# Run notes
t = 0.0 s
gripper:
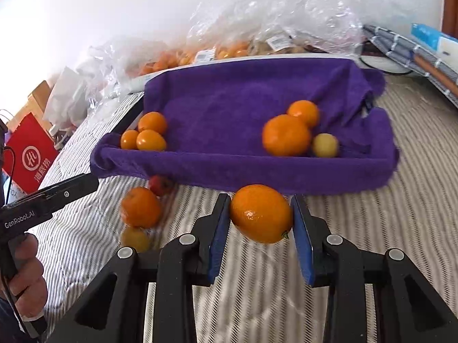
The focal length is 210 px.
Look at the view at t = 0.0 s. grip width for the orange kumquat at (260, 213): 1.4 inches
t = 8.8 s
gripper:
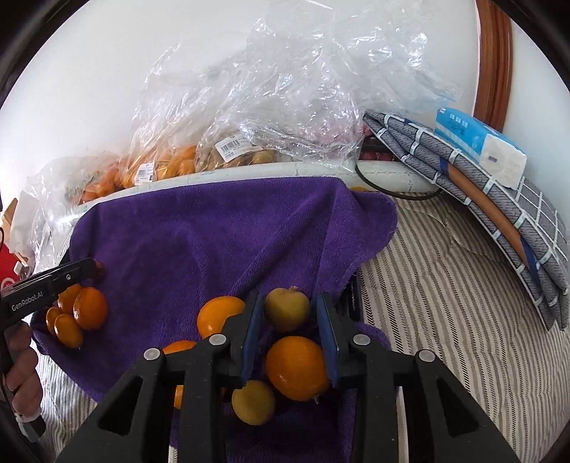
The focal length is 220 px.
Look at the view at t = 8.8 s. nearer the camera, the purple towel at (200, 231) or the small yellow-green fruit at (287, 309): The small yellow-green fruit
